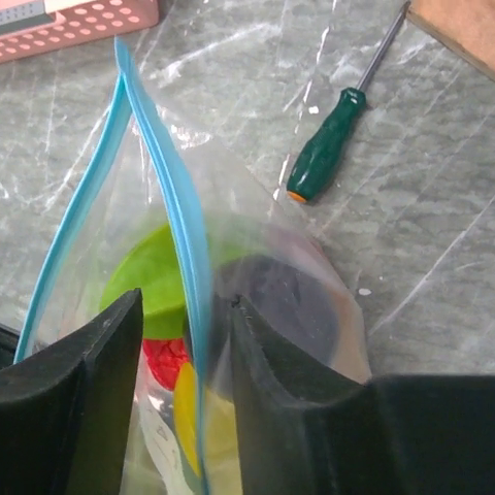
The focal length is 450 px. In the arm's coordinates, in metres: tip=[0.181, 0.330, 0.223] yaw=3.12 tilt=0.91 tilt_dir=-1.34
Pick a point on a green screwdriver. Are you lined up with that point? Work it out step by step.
Green screwdriver: pixel (316, 165)
Where the gripper would land, going straight down: (279, 269)
Gap right in the picture ~ 0.030 m
Gap up in the picture ~ 0.076 m
Picture right, in the arm's axes = (cos(yaw), sin(yaw)) = (cos(3.12), sin(3.12)) = (-1.000, 0.022)
Picture up, in the arm's axes = (-sin(yaw), cos(yaw)) = (-0.022, -1.000)
Move = gap right * picture right + gap up * picture up = 0.030 * (-1.000, 0.022) + 0.076 * (-0.022, -1.000) = (-0.032, -0.075) m
Goal = tip + move = (0.181, 0.330) + (-0.032, -0.075) = (0.149, 0.255) m
Distance to move = sqrt((-0.032)**2 + (-0.075)**2) = 0.082 m
Lined up (within 0.02 m)? 0.082 >= 0.02, so no
